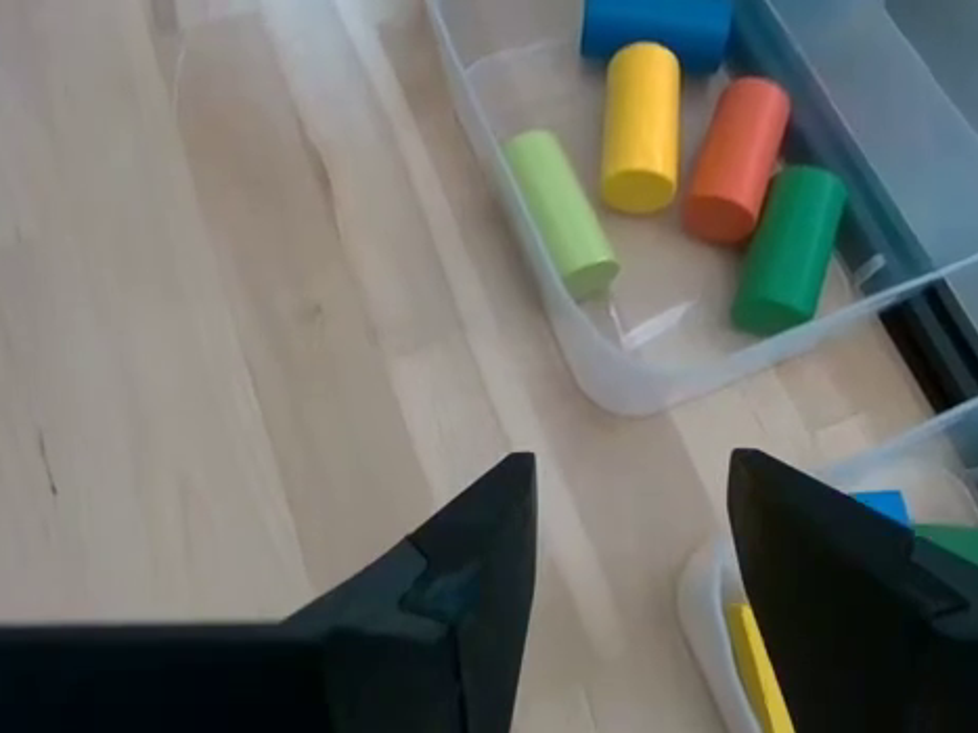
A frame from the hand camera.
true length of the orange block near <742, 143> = 7.0 centimetres.
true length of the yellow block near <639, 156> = 7.0 centimetres.
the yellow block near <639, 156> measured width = 2.8 centimetres.
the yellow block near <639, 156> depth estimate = 26.1 centimetres.
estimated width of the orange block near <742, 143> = 2.9 centimetres.
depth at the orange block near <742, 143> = 26.6 centimetres.
